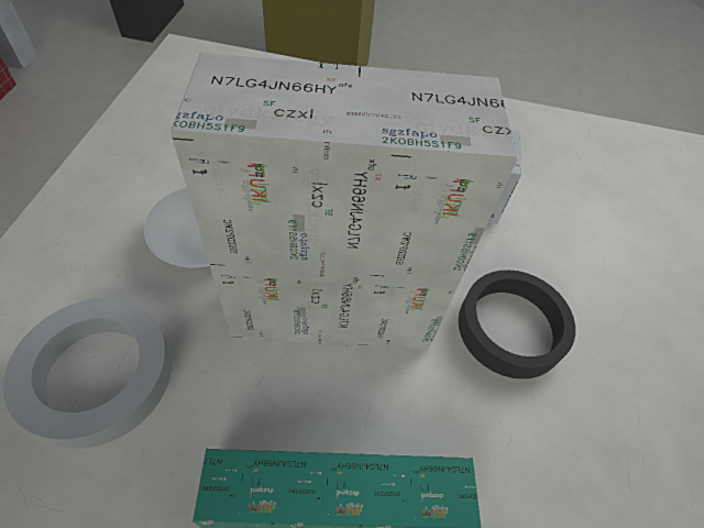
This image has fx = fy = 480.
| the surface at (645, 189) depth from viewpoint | 21.8 inches |
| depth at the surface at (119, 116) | 22.1 inches |
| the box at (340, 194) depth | 10.3 inches |
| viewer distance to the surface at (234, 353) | 15.9 inches |
